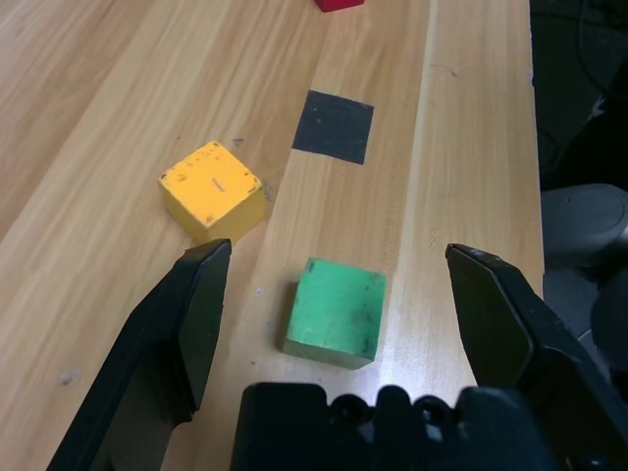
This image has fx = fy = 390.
The distance from the green block at pixel (336, 310) to the yellow block at pixel (211, 190) is 85 millimetres.
The camera sees the yellow block at pixel (211, 190) at a depth of 192 millimetres.
Measured from the camera, the green block at pixel (336, 310) is 171 millimetres away.
As the crow flies, the surface at (364, 226) to the surface at (598, 392) is 172 millimetres.
Subtracting the depth of the surface at (157, 391) from that of the surface at (60, 200) gives 145 millimetres.
Compared with the surface at (598, 392), the surface at (195, 267) is farther from the lens by 30 millimetres.
In the real scene, the surface at (195, 267) and the surface at (368, 242) are separated by 147 millimetres, point to point.
